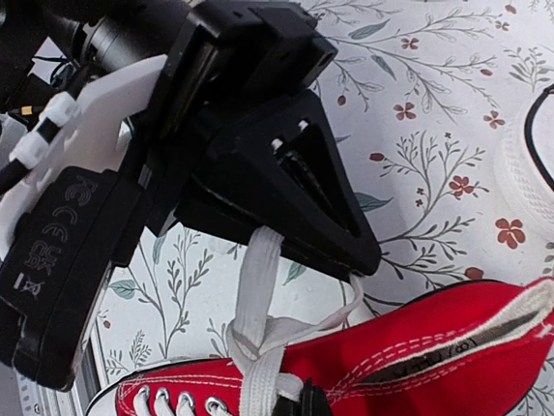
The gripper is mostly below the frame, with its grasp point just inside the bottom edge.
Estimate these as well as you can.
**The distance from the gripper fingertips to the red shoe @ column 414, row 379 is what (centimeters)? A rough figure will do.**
4

